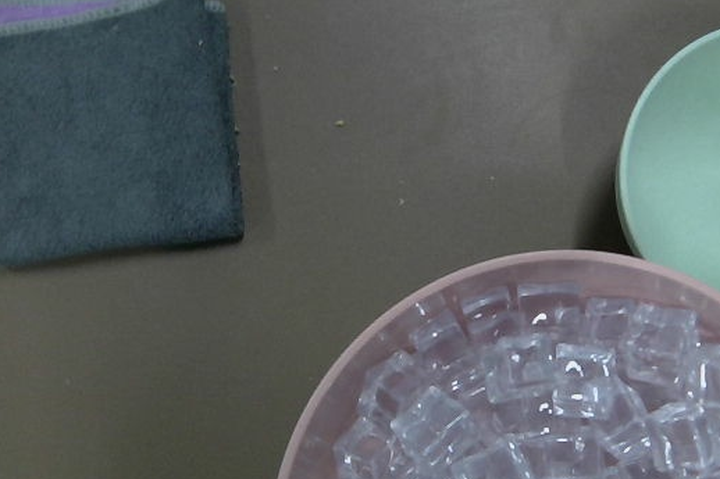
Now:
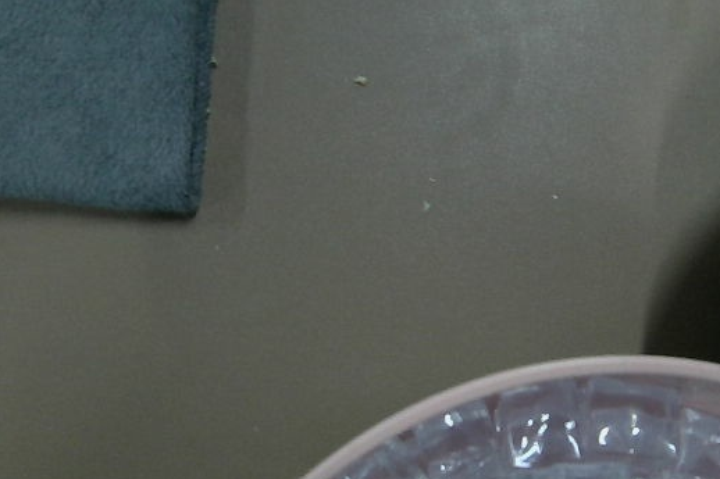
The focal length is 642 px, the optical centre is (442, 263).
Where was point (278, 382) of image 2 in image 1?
[320, 344]
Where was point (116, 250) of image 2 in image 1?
[192, 272]
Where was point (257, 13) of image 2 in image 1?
[261, 91]
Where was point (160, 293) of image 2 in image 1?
[228, 296]
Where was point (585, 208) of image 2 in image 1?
[516, 182]
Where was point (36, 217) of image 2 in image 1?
[135, 259]
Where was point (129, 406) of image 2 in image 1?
[220, 378]
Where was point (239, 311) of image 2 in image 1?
[284, 299]
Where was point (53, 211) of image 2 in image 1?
[146, 253]
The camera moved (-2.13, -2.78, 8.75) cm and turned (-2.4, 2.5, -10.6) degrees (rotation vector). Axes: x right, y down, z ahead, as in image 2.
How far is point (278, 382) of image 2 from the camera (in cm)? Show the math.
Match in image 1: (320, 344)
Lens distortion: small
With the camera's turn undone = (320, 344) rotated by (2.4, -2.5, 10.6) degrees = (281, 291)
Disparity in y = 291 - 382 = -91 px
Pixels from centre = 291 - 263 = 28 px
Depth = (focal length · move down - pixels from centre · move ahead) / disparity = (642 · (-2.78) - 28 · 8.75) / (-91) = (-1784.76 - 245) / (-91) = -2029.76 / (-91) = 22.3 cm
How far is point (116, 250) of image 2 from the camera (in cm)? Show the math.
Match in image 1: (192, 272)
Lens distortion: small
With the camera's turn undone = (192, 272) rotated by (2.4, -2.5, 10.6) degrees = (164, 195)
Disparity in y = 195 - 250 = -55 px
Pixels from centre = 195 - 263 = -68 px
Depth = (focal length · move down - pixels from centre · move ahead) / disparity = (642 · (-2.78) - (-68) · 8.75) / (-55) = (-1784.76 - (-595)) / (-55) = -1189.76 / (-55) = 21.6 cm
